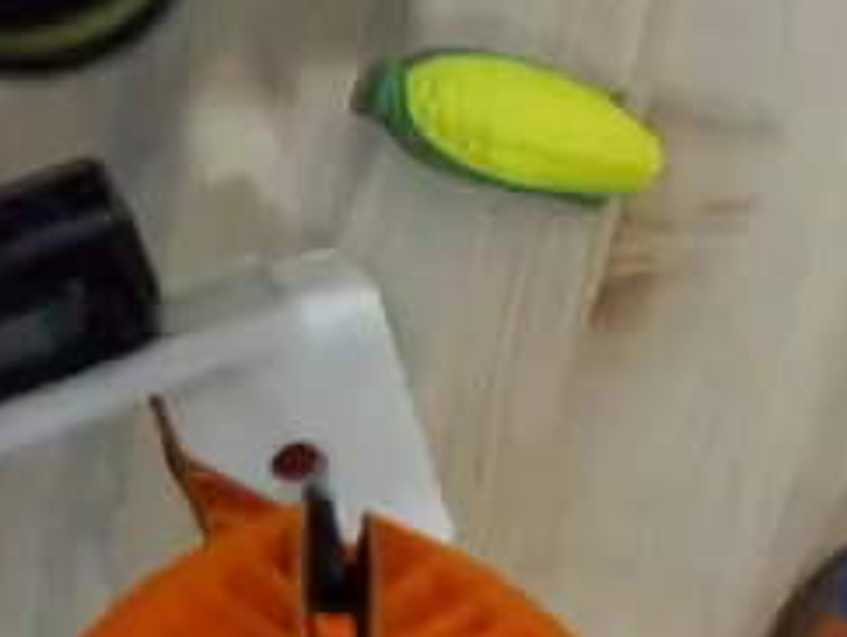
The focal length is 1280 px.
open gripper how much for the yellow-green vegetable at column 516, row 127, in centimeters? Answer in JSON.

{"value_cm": 3.5}

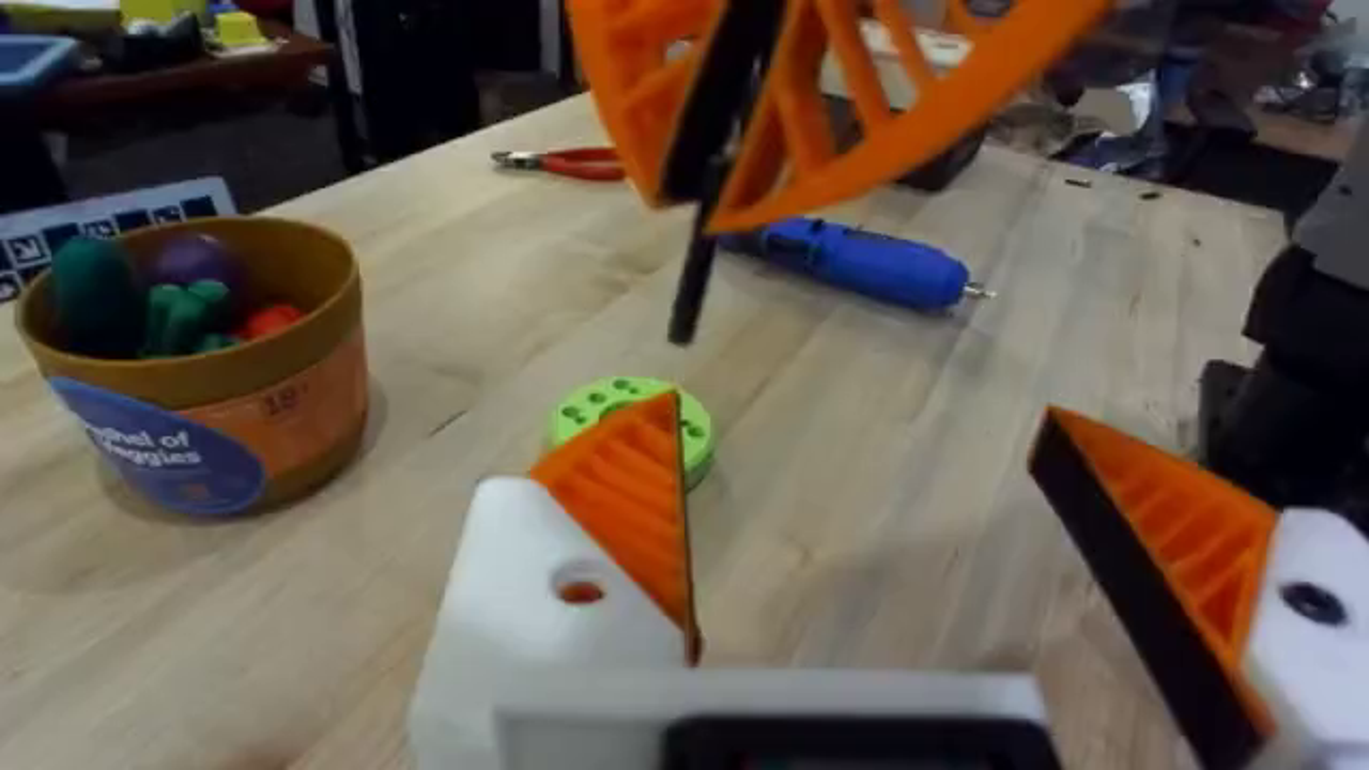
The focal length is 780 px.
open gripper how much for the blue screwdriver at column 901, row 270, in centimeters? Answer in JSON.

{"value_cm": 4.2}

